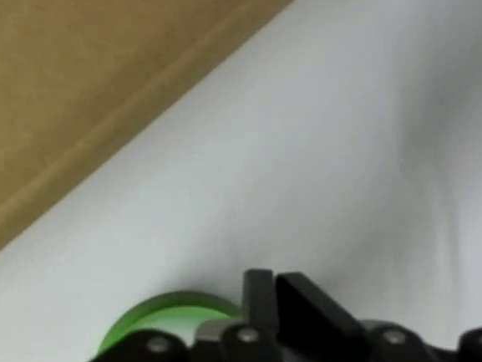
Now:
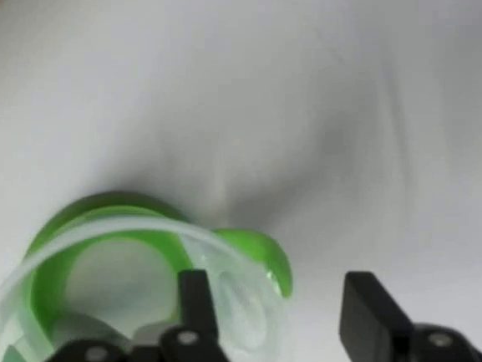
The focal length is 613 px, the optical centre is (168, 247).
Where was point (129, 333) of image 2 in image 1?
out of view
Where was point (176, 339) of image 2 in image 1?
on the gripper
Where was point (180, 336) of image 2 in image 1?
on the gripper
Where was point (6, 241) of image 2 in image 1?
[95, 324]
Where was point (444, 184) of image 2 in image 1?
out of view
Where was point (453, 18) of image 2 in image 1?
out of view
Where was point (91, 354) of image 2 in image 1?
on the gripper
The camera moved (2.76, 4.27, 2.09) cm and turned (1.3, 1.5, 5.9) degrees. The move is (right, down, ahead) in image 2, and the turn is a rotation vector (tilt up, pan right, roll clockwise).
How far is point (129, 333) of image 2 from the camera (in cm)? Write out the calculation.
In image 1: out of view, so can't triangulate
Estimated depth ≈ 24.2 cm
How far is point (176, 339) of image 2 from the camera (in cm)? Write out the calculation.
In image 1: it moves with the camera, so can't triangulate
Estimated depth ≈ 12.5 cm
